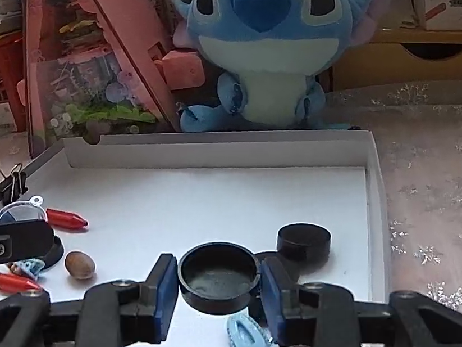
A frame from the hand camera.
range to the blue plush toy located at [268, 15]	312 millimeters.
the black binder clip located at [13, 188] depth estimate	332 millimeters.
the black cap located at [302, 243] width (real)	32 millimeters.
